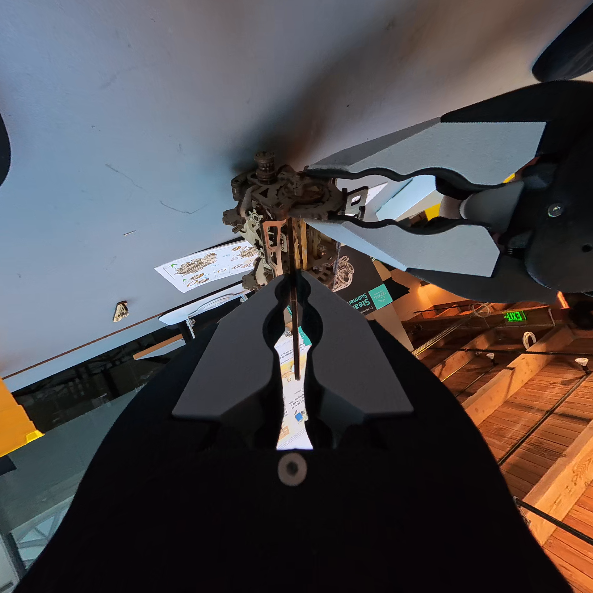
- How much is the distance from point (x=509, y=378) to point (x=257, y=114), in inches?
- 200.0 inches
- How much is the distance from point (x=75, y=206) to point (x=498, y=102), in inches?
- 8.1 inches
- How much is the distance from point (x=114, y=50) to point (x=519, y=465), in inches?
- 171.1 inches
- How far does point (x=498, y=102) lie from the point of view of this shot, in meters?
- 0.107 meters
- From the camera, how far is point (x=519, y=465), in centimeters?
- 287.4 centimeters
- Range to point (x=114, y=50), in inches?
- 3.1 inches
